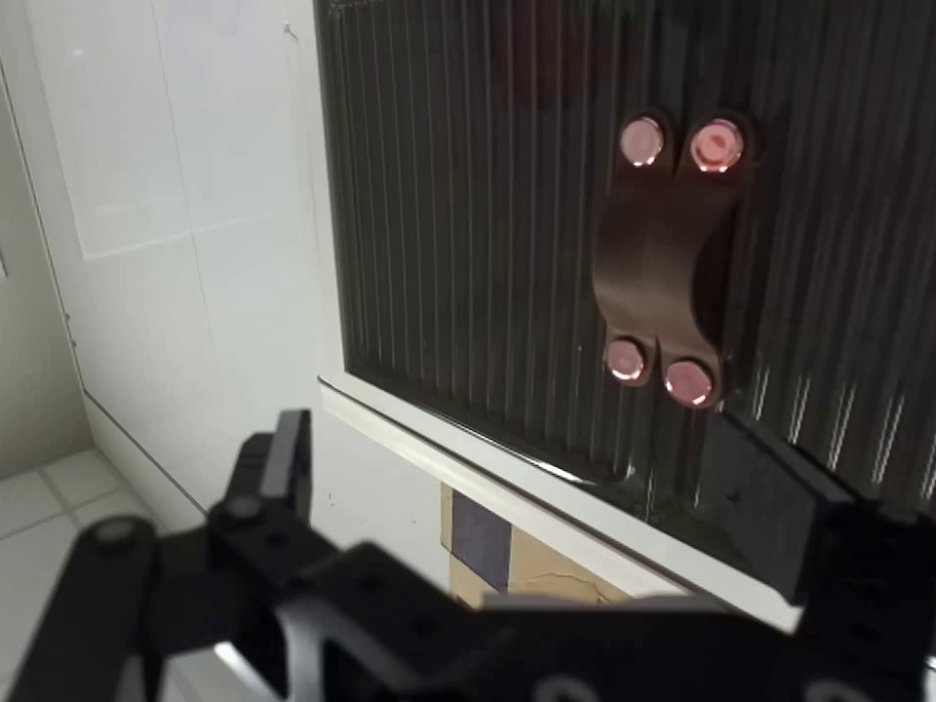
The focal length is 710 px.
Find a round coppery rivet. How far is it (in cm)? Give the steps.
Pixel: (717, 144)
Endpoints: (703, 128), (732, 166)
Size in pixels = sqrt((732 - 703)**2 + (166 - 128)**2) = 48 px
True size ~ 1.3 cm
Distance = focal length * true size / size in pixels = 710 * 1.3 / 48 = 19.2 cm
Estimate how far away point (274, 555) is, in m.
0.104
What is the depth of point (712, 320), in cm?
21.9
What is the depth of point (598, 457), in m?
0.285
